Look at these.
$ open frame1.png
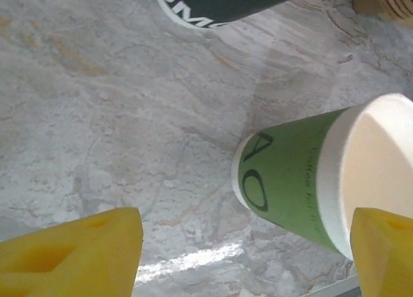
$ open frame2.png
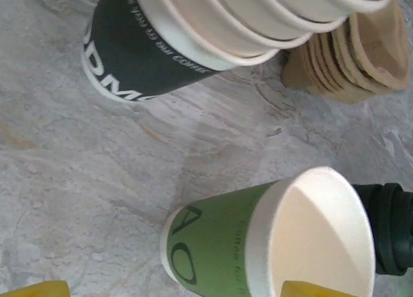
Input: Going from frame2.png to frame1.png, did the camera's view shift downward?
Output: yes
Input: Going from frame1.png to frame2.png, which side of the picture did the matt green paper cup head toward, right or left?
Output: left
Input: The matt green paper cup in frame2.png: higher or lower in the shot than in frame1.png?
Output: lower
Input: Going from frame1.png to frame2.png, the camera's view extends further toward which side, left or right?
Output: right
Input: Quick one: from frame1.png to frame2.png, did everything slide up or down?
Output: down
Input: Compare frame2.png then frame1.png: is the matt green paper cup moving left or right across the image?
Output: right
